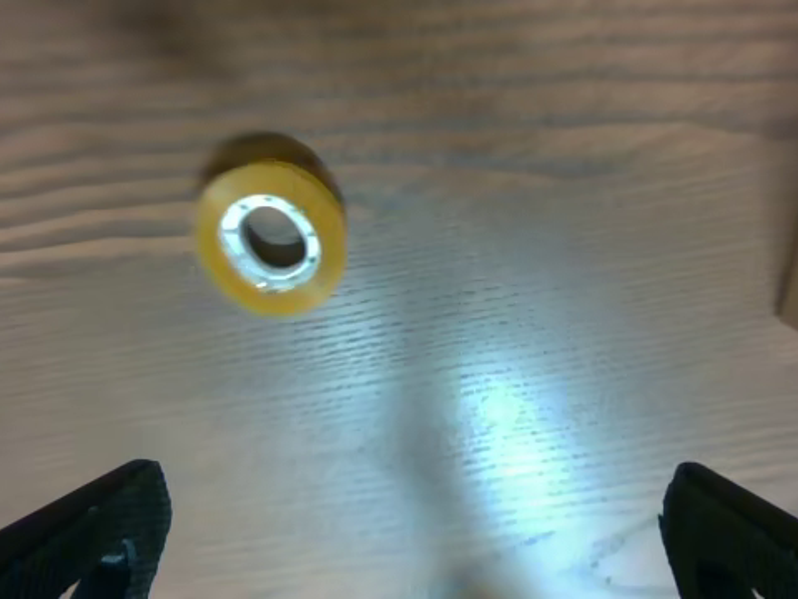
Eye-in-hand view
Operator: Euclidean distance, fingertips → the tape roll at (271, 247)?
Robot: Approximately 140 millimetres
